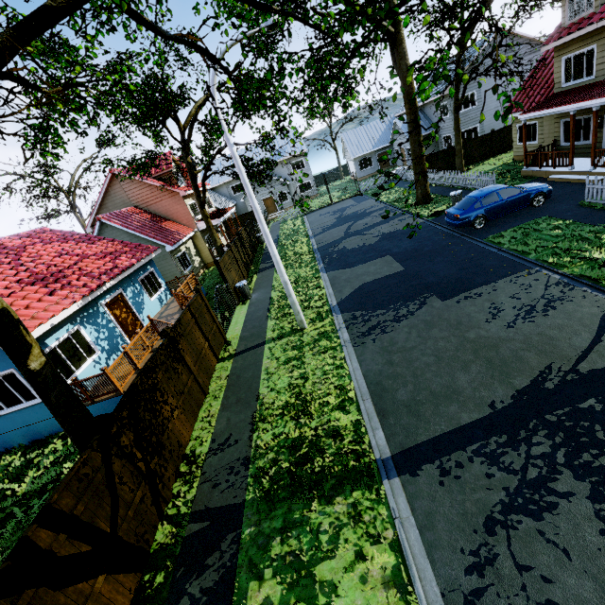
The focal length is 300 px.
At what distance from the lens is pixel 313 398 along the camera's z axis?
818 centimetres

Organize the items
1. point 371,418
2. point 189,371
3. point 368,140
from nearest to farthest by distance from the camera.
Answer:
point 371,418, point 189,371, point 368,140

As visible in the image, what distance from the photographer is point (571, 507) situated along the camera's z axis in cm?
445

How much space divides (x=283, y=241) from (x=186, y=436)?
20.3 meters

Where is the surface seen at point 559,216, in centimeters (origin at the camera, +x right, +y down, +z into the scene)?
(1059, -353, 1248)

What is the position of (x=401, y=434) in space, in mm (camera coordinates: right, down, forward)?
(2098, 2801, 6426)

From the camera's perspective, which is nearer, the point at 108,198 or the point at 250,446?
the point at 250,446

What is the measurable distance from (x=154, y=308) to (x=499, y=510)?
16.8m

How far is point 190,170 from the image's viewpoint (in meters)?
19.4

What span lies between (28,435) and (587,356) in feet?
54.3

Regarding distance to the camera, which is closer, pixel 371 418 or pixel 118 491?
pixel 118 491

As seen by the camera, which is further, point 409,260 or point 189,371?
point 409,260

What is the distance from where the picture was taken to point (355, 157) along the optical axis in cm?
4162

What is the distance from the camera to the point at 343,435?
6867 mm

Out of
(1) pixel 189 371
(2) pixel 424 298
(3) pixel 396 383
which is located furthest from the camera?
(2) pixel 424 298

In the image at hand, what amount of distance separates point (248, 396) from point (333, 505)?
4.24m

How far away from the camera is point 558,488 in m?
4.69

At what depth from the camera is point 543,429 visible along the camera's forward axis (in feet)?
18.1

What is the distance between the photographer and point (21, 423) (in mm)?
10289

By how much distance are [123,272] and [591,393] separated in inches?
653

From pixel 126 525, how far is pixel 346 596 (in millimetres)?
3981

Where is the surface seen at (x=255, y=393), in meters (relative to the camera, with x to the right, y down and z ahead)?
(-1.40, 2.74, 9.08)

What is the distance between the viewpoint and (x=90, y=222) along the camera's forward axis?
80.5ft
